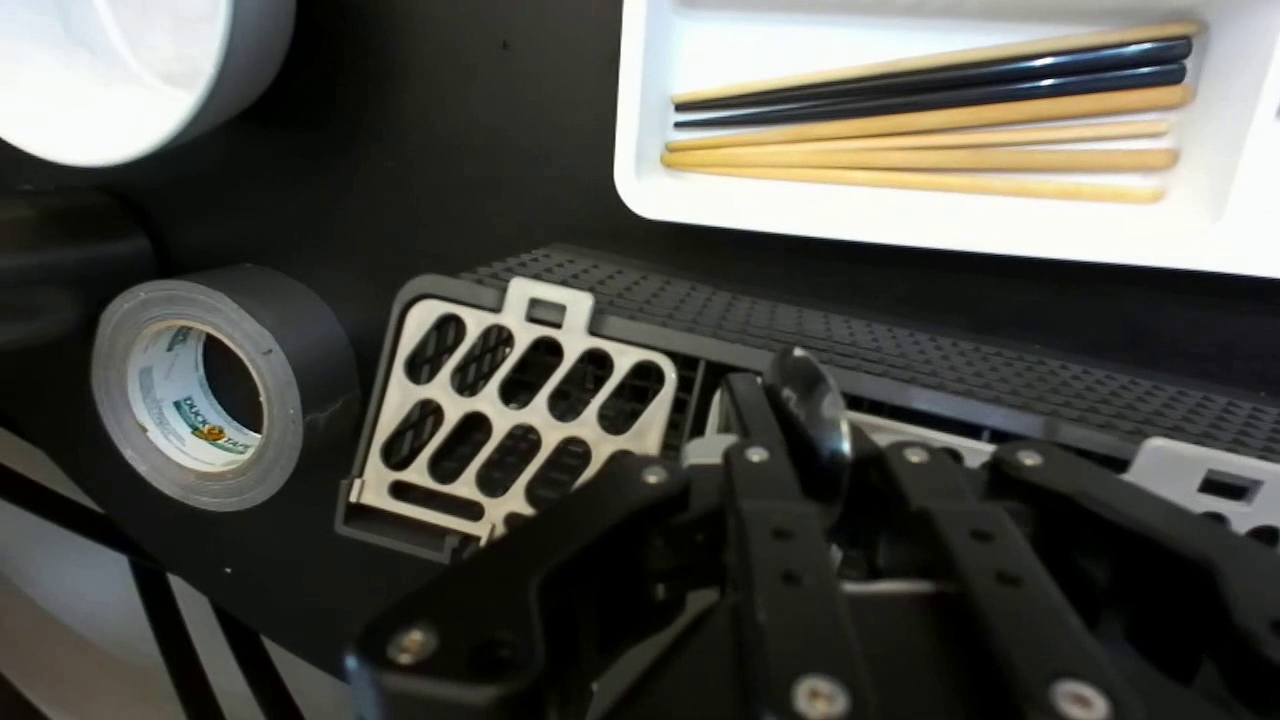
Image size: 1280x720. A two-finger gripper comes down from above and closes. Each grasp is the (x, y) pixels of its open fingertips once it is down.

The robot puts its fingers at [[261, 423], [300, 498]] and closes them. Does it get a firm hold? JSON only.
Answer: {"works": true}

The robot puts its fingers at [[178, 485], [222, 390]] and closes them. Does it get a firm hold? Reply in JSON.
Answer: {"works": true}

